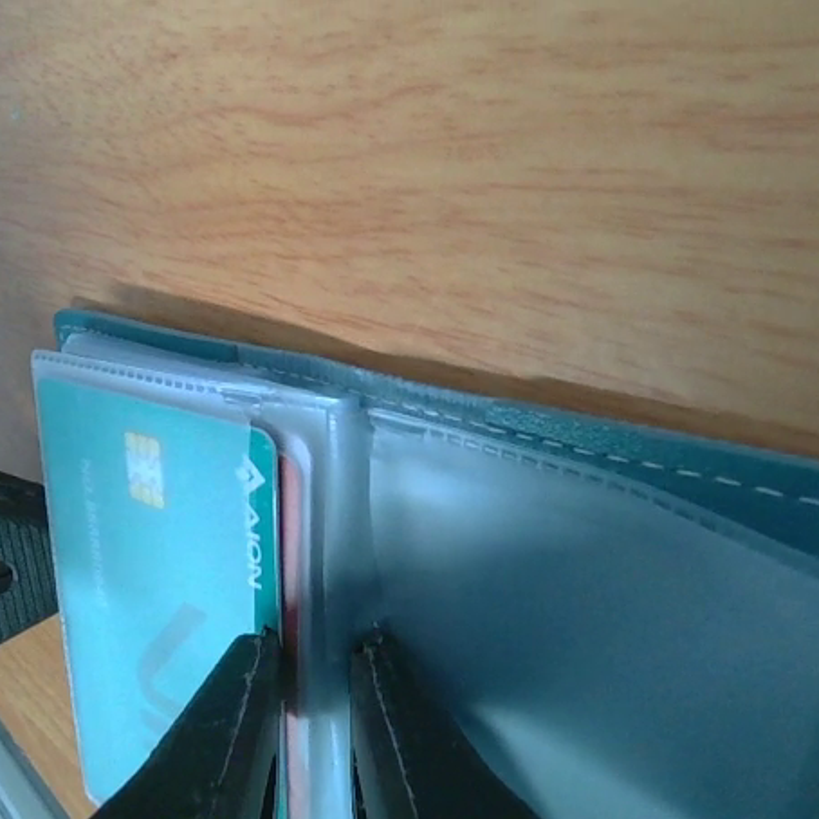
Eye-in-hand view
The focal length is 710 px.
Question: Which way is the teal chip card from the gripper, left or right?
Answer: Left.

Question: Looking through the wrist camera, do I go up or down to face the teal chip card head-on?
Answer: It's up.

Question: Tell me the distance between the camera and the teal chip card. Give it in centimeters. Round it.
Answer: It's roughly 10 centimetres from the lens.

